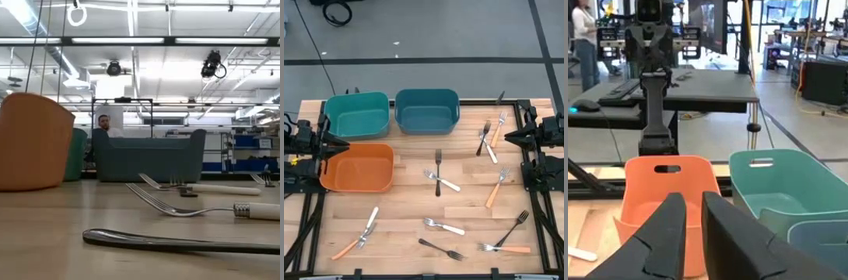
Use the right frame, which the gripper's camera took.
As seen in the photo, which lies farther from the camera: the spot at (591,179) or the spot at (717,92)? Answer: The spot at (717,92)
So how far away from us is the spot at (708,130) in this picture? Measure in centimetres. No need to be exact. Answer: Approximately 383 centimetres
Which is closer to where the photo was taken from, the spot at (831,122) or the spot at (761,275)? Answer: The spot at (761,275)
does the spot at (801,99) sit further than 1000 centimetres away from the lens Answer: No
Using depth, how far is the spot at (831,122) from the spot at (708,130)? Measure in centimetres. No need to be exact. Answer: Approximately 144 centimetres
